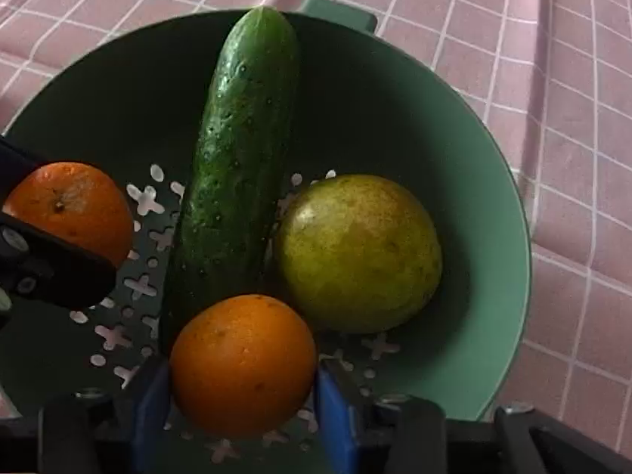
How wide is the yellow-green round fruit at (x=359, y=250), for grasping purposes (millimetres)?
61 mm

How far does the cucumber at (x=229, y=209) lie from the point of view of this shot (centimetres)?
21.0 cm

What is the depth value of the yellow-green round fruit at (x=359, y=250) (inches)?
7.7 in

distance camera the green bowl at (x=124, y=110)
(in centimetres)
24.0 cm

